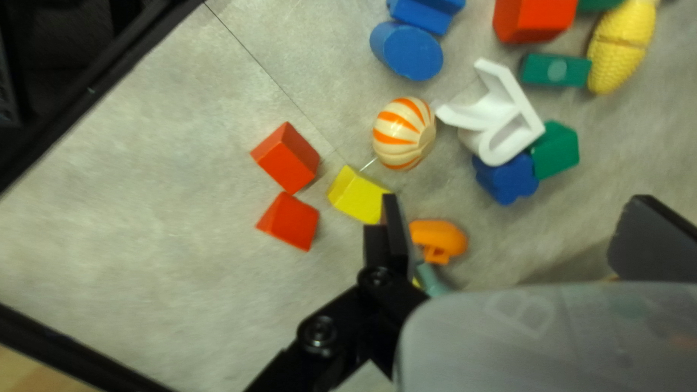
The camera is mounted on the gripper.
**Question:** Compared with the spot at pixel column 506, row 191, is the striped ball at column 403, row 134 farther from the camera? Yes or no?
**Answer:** no

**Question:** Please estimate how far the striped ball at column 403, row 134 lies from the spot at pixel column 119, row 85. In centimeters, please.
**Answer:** 20.2

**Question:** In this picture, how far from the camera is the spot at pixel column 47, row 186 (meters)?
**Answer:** 0.296

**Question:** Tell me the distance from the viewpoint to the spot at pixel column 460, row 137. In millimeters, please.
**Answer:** 326

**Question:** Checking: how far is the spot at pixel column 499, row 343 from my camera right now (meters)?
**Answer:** 0.070

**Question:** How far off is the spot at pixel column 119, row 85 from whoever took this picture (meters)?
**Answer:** 0.272

